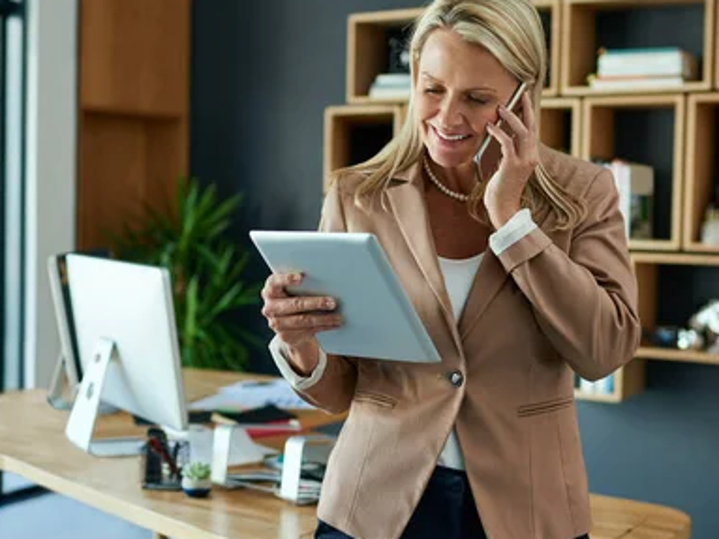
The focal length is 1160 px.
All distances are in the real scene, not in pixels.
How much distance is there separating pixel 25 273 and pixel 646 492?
8.60ft

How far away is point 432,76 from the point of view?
1.41m

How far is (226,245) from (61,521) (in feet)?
4.93

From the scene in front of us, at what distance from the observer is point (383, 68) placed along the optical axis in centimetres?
486

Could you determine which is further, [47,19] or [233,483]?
[47,19]

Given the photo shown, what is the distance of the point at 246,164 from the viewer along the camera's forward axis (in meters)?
5.38

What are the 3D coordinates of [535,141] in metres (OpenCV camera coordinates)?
(0.21, -0.15, 1.36)

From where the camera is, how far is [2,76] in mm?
4747

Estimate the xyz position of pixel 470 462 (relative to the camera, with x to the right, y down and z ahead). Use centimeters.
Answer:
(13, 23, 137)

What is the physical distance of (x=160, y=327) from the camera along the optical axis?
2.41m

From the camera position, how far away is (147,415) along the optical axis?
2.59 m

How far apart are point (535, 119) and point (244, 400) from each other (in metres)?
1.88

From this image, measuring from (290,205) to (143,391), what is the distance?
2.74m

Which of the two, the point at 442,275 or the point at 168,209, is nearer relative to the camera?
the point at 442,275

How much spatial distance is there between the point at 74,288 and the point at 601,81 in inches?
85.6

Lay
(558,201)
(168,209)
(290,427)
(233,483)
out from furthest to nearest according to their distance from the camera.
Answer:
(168,209), (290,427), (233,483), (558,201)

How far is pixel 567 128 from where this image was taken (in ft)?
14.7

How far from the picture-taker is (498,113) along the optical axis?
139 cm

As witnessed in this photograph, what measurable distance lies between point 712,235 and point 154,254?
2.33m

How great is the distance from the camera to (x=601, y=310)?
4.39 ft

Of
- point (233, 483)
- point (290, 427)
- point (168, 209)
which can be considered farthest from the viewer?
point (168, 209)

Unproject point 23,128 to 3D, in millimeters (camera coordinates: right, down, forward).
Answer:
(-1386, -581, 4737)
